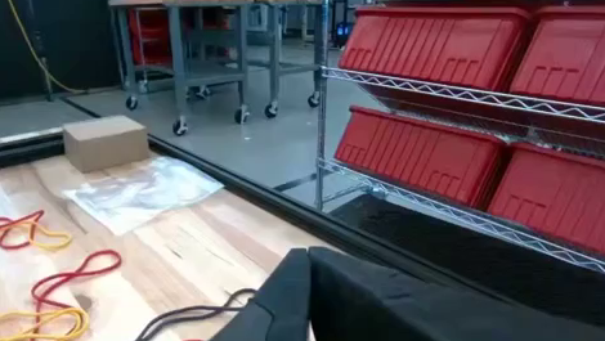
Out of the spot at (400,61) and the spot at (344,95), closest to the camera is the spot at (400,61).
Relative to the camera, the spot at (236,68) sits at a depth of 3.85 m.
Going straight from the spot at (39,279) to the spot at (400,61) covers 1.17 m.
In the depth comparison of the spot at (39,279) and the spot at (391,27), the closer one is the spot at (39,279).
